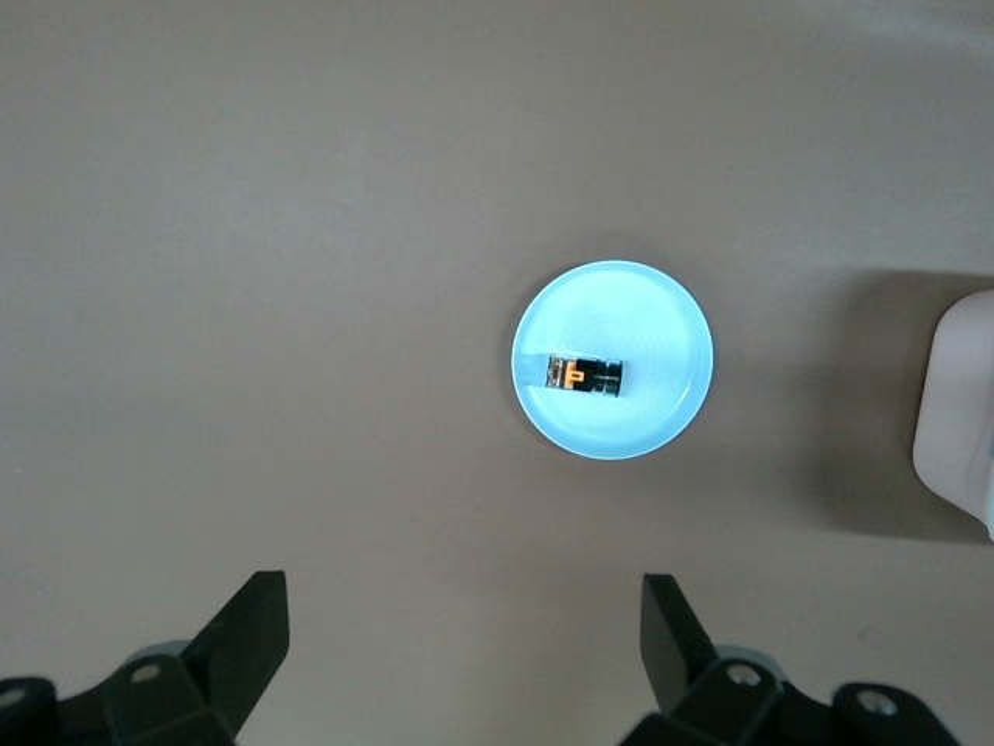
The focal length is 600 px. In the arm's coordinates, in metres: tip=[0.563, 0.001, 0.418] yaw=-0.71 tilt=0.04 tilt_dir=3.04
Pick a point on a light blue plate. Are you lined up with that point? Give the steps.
Light blue plate: pixel (653, 336)
Going straight down, the gripper lands at: (505, 396)
Gap right in the picture ≈ 0.140 m
Gap up in the picture ≈ 0.056 m
Picture right, in the arm's axes = (cos(yaw), sin(yaw)) = (cos(-0.71), sin(-0.71)) = (0.758, -0.652)
Picture up, in the arm's axes = (-sin(yaw), cos(yaw)) = (0.652, 0.758)
Move = gap right × picture right + gap up × picture up = 0.140 × (0.758, -0.652) + 0.056 × (0.652, 0.758) = (0.143, -0.049) m
New position = tip + move = (0.563, 0.001) + (0.143, -0.049) = (0.706, -0.048) m
Length of the move = √(0.143² + (-0.049)²) = 0.151 m
Lined up (within 0.02 m)? 0.151 ≥ 0.02, so no
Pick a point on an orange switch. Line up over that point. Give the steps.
Orange switch: pixel (587, 373)
Going straight down, the gripper lands at: (505, 396)
Gap right in the picture ≈ 0.075 m
Gap up in the picture ≈ 0.025 m
Picture right, in the arm's axes = (cos(yaw), sin(yaw)) = (cos(-0.71), sin(-0.71)) = (0.758, -0.652)
Picture up, in the arm's axes = (-sin(yaw), cos(yaw)) = (0.652, 0.758)
Move = gap right × picture right + gap up × picture up = 0.075 × (0.758, -0.652) + 0.025 × (0.652, 0.758) = (0.073, -0.030) m
New position = tip + move = (0.563, 0.001) + (0.073, -0.030) = (0.636, -0.029) m
Length of the move = √(0.073² + (-0.030)²) = 0.079 m
Lined up before the move (within 0.02 m)? 0.079 ≥ 0.02, so no
